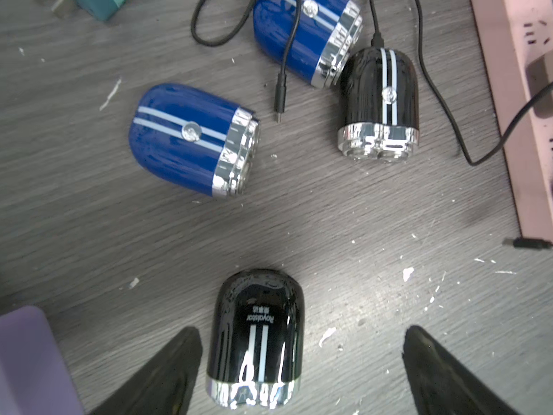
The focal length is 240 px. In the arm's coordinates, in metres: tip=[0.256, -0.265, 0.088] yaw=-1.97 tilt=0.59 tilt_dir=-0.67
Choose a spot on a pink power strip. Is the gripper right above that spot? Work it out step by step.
Pink power strip: at (546, 155)
Going straight down, the gripper lands at: (284, 307)
Error right in the picture ≈ 0.199 m
Error up in the picture ≈ 0.094 m
Picture right, in the arm's axes = (cos(yaw), sin(yaw)) = (cos(-1.97), sin(-1.97)) = (-0.389, -0.921)
Picture up, in the arm's axes = (-sin(yaw), cos(yaw)) = (0.921, -0.389)
Move = error right * picture right + error up * picture up = 0.199 * (-0.389, -0.921) + 0.094 * (0.921, -0.389) = (0.009, -0.220) m
Target = tip + move = (0.256, -0.265) + (0.009, -0.220) = (0.265, -0.485) m
Distance to move = sqrt(0.009^2 + (-0.220)^2) = 0.220 m
Lined up (within 0.02 m)? 0.220 >= 0.02, so no
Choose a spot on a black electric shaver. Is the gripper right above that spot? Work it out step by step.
Black electric shaver: at (256, 341)
Going straight down, the gripper lands at: (284, 307)
Error right in the picture ≈ -0.015 m
Error up in the picture ≈ -0.015 m
Picture right, in the arm's axes = (cos(yaw), sin(yaw)) = (cos(-1.97), sin(-1.97)) = (-0.389, -0.921)
Picture up, in the arm's axes = (-sin(yaw), cos(yaw)) = (0.921, -0.389)
Move = error right * picture right + error up * picture up = -0.015 * (-0.389, -0.921) + (-0.015) * (0.921, -0.389) = (-0.008, 0.020) m
Target = tip + move = (0.256, -0.265) + (-0.008, 0.020) = (0.248, -0.245) m
Distance to move = sqrt((-0.008)^2 + 0.020^2) = 0.022 m
Lined up (within 0.02 m)? 0.022 >= 0.02, so no
